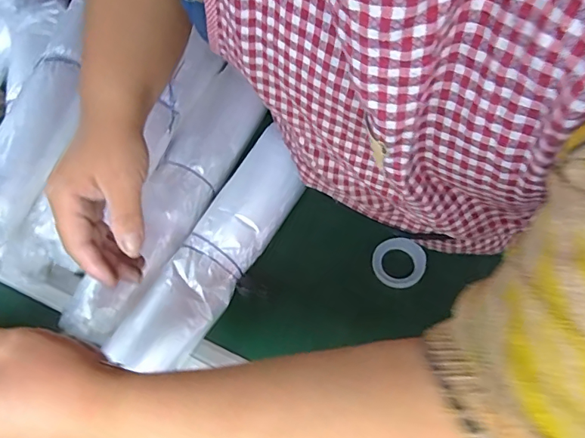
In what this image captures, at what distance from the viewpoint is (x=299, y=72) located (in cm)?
30.4

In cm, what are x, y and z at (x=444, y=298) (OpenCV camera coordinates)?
(18.3, 9.6, 55.7)

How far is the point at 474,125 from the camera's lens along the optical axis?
9.71 inches

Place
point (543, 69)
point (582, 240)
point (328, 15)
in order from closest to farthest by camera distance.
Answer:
point (582, 240)
point (543, 69)
point (328, 15)

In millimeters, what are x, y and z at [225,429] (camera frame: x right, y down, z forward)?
(-31, 98, 214)

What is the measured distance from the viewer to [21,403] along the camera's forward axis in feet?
0.686

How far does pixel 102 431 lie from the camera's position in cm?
21.3

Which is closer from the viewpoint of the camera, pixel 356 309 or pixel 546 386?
pixel 546 386

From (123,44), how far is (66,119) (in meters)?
0.205

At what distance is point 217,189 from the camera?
1.774 feet

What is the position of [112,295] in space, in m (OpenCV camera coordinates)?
(-0.172, 0.073, 0.439)

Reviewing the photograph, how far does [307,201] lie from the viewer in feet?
1.810

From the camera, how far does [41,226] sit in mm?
425

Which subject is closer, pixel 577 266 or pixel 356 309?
pixel 577 266

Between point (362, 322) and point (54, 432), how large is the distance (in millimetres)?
322

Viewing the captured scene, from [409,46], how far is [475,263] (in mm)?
416

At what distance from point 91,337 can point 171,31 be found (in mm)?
295

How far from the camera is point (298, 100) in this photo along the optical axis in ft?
1.068

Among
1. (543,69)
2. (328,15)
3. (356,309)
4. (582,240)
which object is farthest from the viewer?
(356,309)

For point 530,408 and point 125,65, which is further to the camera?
point 125,65

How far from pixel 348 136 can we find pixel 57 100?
0.362 m

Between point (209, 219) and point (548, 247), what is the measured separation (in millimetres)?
365

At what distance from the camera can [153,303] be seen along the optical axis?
450 mm
